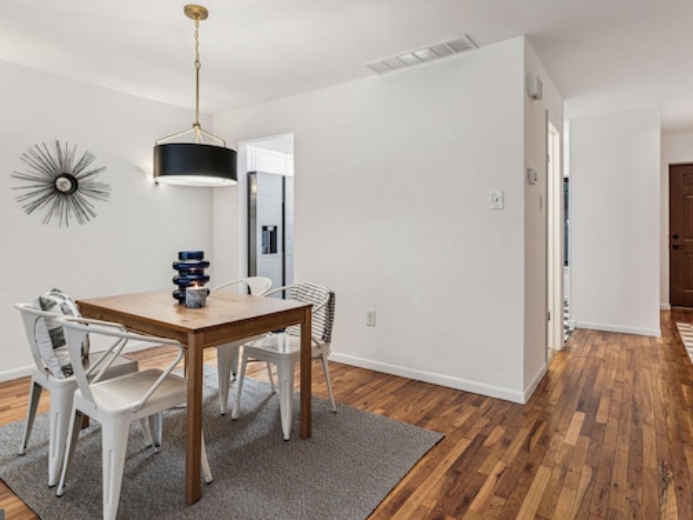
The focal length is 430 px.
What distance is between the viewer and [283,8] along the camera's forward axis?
248 centimetres

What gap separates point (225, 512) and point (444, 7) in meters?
2.83

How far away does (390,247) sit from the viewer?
3.52 meters

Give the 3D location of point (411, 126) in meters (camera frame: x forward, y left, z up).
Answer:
(3.33, -0.51, 1.06)

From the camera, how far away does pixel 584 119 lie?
4.96 metres

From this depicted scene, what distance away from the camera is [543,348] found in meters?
3.47

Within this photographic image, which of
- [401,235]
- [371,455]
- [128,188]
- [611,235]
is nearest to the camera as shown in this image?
[371,455]

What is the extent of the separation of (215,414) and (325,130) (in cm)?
251

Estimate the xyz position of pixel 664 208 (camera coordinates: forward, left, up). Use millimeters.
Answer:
(6197, -4667, 753)

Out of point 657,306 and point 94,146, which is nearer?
point 94,146

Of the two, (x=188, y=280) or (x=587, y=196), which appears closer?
(x=188, y=280)

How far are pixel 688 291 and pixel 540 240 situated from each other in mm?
4487

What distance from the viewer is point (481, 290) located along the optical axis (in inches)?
121

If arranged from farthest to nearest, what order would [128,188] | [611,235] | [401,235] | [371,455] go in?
[611,235] > [128,188] > [401,235] > [371,455]

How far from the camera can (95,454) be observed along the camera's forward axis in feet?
7.44

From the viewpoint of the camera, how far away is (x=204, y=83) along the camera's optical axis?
378 cm

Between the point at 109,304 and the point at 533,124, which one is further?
the point at 533,124

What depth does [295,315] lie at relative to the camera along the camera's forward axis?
95.1 inches

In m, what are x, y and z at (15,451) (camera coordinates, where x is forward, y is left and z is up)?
(2.29, 1.73, -1.00)

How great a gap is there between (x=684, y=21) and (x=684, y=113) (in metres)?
2.82

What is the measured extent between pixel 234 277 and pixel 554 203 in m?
3.40

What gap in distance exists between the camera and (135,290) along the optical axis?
4.22 m

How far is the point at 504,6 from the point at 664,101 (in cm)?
302
